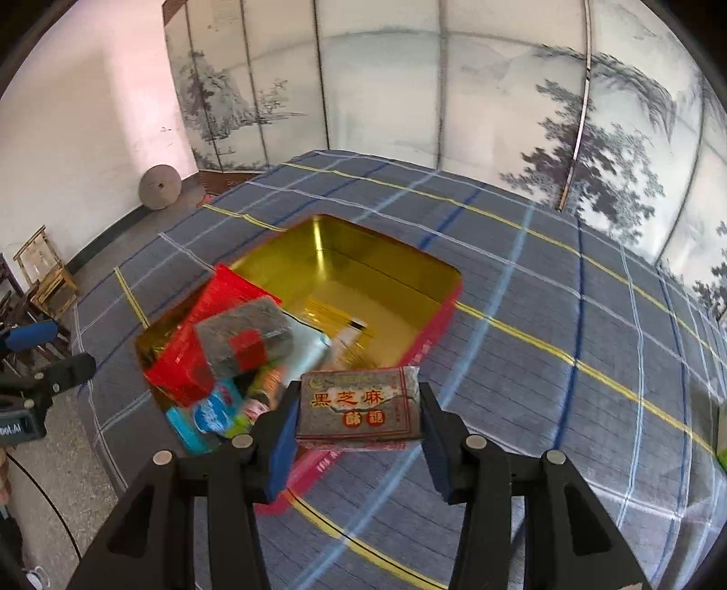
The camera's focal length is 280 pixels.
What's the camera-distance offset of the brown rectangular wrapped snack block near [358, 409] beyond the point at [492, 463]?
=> The difference in camera distance, the brown rectangular wrapped snack block near [358, 409] minus the point at [492, 463], is 3.7 centimeters.
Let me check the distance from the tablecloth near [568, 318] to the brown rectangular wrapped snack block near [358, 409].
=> A string stretched from the tablecloth near [568, 318] to the brown rectangular wrapped snack block near [358, 409] would measure 26.6 centimeters.
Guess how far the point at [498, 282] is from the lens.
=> The depth of the point at [498, 282] is 27.9 centimeters.
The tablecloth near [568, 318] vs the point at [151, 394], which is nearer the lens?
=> Depth-wise, of the tablecloth near [568, 318] and the point at [151, 394], the nearer is the point at [151, 394].
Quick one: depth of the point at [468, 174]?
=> The distance between the camera and the point at [468, 174] comes out to 88.9 centimeters.
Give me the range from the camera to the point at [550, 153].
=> The z-distance from the camera to the point at [550, 153] is 62.3 centimeters.
